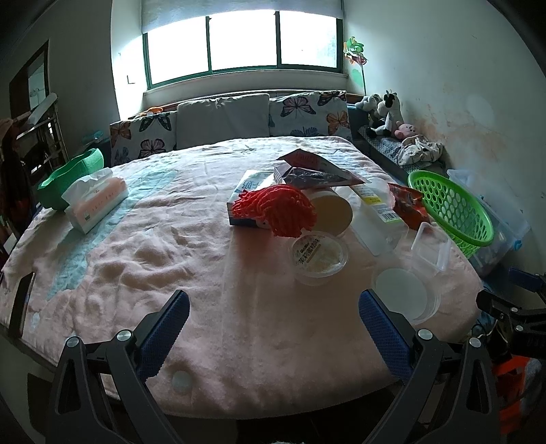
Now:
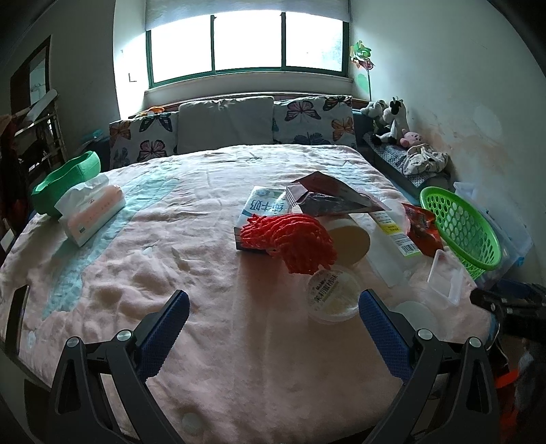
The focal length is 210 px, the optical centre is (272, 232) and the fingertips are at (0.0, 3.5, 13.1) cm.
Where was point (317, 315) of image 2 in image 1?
[302, 274]
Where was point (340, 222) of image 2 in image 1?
[322, 193]
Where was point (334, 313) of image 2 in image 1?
[317, 271]
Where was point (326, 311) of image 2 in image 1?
[309, 270]
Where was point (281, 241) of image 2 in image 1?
[265, 206]
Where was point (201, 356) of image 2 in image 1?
[194, 316]
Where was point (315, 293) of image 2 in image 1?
[299, 256]
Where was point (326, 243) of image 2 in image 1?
[306, 207]
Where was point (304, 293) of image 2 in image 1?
[290, 256]
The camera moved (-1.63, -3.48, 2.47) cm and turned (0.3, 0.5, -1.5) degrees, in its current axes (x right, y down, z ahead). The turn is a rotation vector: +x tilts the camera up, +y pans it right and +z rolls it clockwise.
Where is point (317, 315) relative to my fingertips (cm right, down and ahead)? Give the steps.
Match in image 1: (302, 274)
Lens distortion: too large to triangulate
Depth ≈ 18.6 cm
Right of the camera ≈ 4.4 cm
Down from the camera ≈ 8.0 cm
From the fingertips = (right, down, depth) − fingertips = (4.4, 8.0, 18.6) − (0.0, 3.5, 13.1) = (4.4, 4.5, 5.5) cm
If I closed now, would that point be between the fingertips? no
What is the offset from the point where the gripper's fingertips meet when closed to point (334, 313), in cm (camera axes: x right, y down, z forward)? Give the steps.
Match in image 1: (317, 271)
Lens distortion: too large to triangulate
Depth ≈ 18.4 cm
Right of the camera ≈ 6.0 cm
Down from the camera ≈ 7.7 cm
From the fingertips = (right, down, depth) − fingertips = (6.0, 7.7, 18.4) − (0.0, 3.5, 13.1) = (6.0, 4.2, 5.3) cm
If I closed now, would that point be between the fingertips? no
